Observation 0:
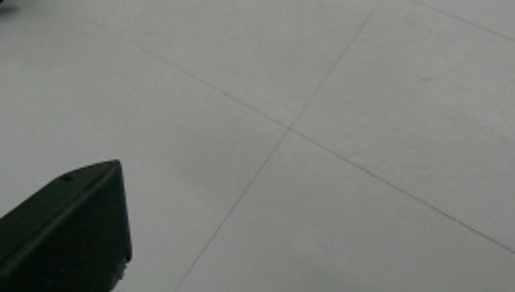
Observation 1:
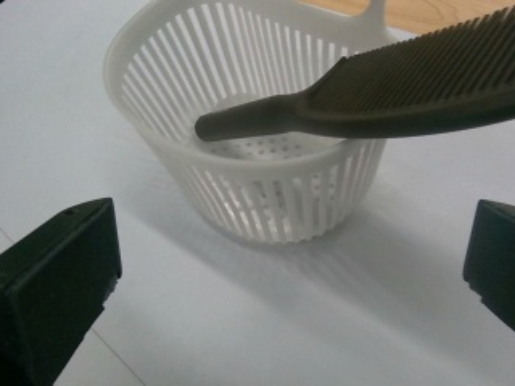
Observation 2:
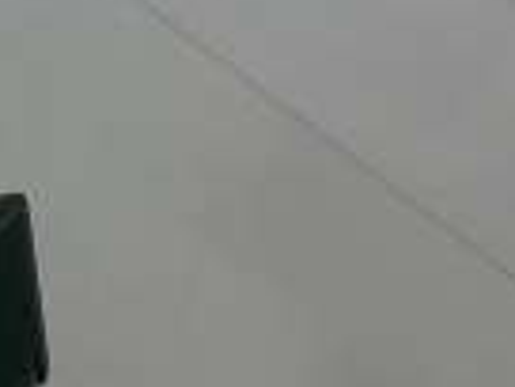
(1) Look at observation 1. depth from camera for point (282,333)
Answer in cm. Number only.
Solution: 18.0
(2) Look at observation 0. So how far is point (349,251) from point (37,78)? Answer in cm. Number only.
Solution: 18.7
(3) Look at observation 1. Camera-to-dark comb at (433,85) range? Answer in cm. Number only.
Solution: 9.7
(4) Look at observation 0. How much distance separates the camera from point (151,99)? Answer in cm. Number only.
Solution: 22.7
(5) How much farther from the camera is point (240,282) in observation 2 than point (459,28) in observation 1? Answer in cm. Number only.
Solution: 10.2
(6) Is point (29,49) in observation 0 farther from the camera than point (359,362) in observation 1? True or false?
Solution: true
